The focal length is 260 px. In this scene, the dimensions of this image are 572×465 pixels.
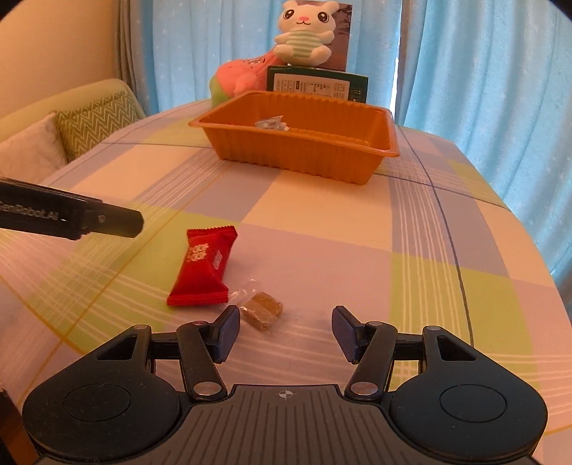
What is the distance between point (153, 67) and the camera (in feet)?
3.627

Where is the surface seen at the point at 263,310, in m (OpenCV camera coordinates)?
(-0.014, 0.041, 0.170)

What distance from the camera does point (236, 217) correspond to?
0.265 meters

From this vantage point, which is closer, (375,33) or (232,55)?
(375,33)

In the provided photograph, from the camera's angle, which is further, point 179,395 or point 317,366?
point 317,366

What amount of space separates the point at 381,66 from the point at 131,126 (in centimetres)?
68.2

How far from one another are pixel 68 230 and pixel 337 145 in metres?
0.269

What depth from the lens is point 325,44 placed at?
1.555ft

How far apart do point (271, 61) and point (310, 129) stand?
0.270 m

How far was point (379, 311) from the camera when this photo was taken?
18.6 centimetres

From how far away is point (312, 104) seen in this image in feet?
1.431

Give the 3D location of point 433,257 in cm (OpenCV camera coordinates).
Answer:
(14.6, 0.9, 23.4)

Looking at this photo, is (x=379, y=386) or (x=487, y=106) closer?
(x=379, y=386)

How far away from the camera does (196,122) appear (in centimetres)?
31.9

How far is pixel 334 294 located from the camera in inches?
7.75

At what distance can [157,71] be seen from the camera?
1.079 metres

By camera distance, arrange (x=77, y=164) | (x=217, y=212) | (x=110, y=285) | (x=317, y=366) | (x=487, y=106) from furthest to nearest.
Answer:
(x=487, y=106)
(x=77, y=164)
(x=217, y=212)
(x=110, y=285)
(x=317, y=366)

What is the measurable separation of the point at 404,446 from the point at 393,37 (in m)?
0.832

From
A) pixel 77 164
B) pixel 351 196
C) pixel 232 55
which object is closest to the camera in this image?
pixel 351 196

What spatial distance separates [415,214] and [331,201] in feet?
0.339

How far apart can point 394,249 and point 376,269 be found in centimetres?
3.7

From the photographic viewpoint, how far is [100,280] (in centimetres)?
18.9

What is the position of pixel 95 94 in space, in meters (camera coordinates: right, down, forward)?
(-0.944, -0.764, 0.920)
